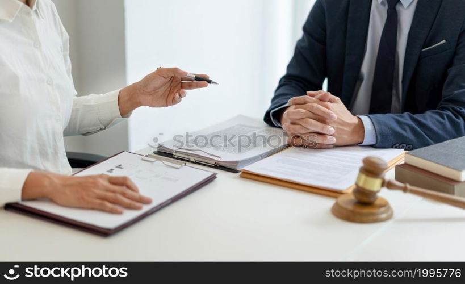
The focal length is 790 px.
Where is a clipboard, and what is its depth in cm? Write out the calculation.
Location: (122, 226)
Edges: (6, 209), (216, 176)
Size in the image = √((216 − 6)² + (209 − 176)²) = 213 px
Actual size ≈ 29.8 cm
Depth = focal length × actual size / size in the image = 790 × 29.8 / 213 = 110.5 cm
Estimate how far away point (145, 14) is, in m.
1.905
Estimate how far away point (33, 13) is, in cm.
135.2
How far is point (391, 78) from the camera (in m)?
1.572
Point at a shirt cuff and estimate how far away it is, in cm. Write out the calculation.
Location: (368, 131)
Edges: (365, 115), (371, 144)
Size in the image = √((371 − 365)² + (144 − 115)²) = 30 px
Actual size ≈ 5.2 cm
Depth = focal length × actual size / size in the image = 790 × 5.2 / 30 = 136.9 cm
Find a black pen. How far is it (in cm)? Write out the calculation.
Location: (200, 78)
Edges: (185, 75), (218, 84)
Size in the image = √((218 − 185)² + (84 − 75)²) = 34 px
Actual size ≈ 6.0 cm
Depth = focal length × actual size / size in the image = 790 × 6.0 / 34 = 139.4 cm
